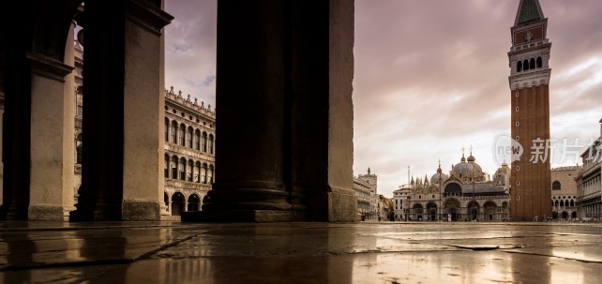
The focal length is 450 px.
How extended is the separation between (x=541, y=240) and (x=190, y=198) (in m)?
36.7

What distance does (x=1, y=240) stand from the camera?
232 centimetres

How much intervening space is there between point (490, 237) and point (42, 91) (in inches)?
392

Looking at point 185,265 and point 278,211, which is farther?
point 278,211

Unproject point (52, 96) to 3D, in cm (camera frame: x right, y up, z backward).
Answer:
(-534, 98, -997)

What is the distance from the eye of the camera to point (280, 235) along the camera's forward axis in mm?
2471

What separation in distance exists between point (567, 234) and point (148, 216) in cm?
566

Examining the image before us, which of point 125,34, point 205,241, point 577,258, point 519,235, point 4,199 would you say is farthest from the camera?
point 4,199

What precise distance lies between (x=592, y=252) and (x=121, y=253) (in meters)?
1.57

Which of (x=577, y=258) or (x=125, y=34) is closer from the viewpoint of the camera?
(x=577, y=258)

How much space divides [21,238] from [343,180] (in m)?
3.76

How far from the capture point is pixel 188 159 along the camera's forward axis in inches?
1449

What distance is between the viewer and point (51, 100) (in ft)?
32.7

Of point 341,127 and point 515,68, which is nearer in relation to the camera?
point 341,127

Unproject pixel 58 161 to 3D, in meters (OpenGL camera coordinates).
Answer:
(-5.11, -0.42, -9.76)

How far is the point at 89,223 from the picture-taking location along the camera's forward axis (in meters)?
5.39

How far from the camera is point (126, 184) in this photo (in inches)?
263

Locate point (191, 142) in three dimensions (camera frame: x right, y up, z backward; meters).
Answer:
(-8.96, -0.09, -37.38)

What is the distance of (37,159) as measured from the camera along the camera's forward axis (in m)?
9.39

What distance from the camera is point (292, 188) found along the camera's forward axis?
17.2 ft

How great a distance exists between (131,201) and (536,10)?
7924cm

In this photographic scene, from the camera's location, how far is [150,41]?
24.4 ft

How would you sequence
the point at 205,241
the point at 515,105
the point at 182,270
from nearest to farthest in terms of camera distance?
the point at 182,270, the point at 205,241, the point at 515,105
